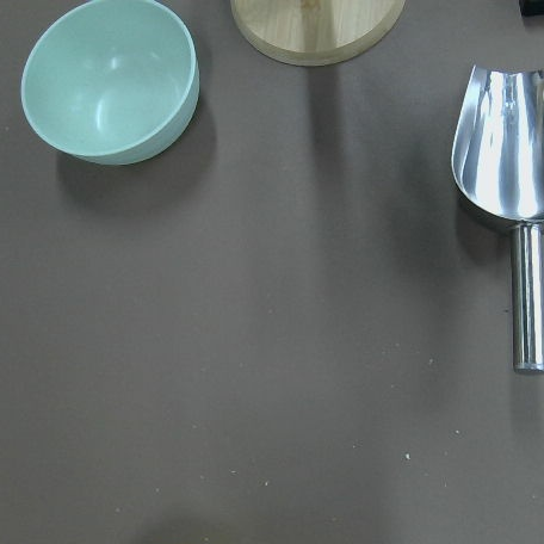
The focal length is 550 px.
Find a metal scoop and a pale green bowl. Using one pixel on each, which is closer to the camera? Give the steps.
Metal scoop: at (526, 166), depth ≈ 38.2 cm
Pale green bowl: at (110, 80), depth ≈ 45.7 cm
Compare the depths: 38.2 < 45.7
Closer to the camera: metal scoop
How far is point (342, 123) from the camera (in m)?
0.434
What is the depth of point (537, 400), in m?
0.367
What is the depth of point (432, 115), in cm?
42.6
